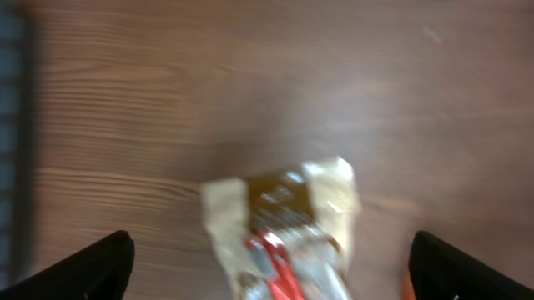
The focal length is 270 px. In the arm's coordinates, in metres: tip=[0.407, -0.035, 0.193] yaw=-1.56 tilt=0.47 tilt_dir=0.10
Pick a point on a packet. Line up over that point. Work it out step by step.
Packet: pixel (280, 213)
Where the gripper would land: (275, 184)
Offset right in the picture ≈ 0.006 m
Offset up in the picture ≈ -0.028 m
Picture right, in the arm's axes = (cos(yaw), sin(yaw)) = (cos(-1.56), sin(-1.56)) = (0.011, -1.000)
Picture up, in the arm's axes = (-sin(yaw), cos(yaw)) = (1.000, 0.011)
Move = offset right × picture right + offset up × picture up = 0.006 × (0.011, -1.000) + (-0.028) × (1.000, 0.011) = (-0.028, -0.006) m
Goal = tip + move = (0.407, -0.035) + (-0.028, -0.006) = (0.379, -0.041) m
Length of the move = √((-0.028)² + (-0.006)²) = 0.029 m
Lined up to begin with (within 0.02 m)? 0.029 ≥ 0.02, so no
